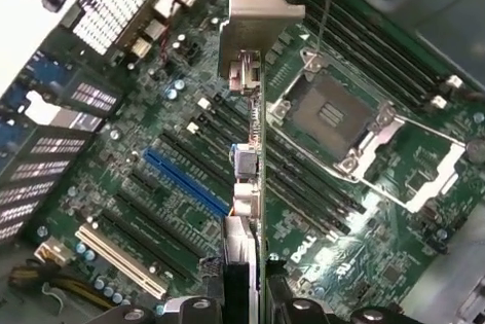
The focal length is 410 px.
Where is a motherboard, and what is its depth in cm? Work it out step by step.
Pixel: (357, 222)
Edge pixels: (120, 60), (412, 284)
Span in pixels = √((412 − 120)² + (284 − 60)²) = 368 px
Physical span ≈ 30.1 cm
Depth = focal length × physical span ÷ span in pixels = 410 × 30.1 ÷ 368 = 33.5 cm
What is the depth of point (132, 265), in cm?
31.9
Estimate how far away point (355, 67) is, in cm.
33.1
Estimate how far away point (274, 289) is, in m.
0.126
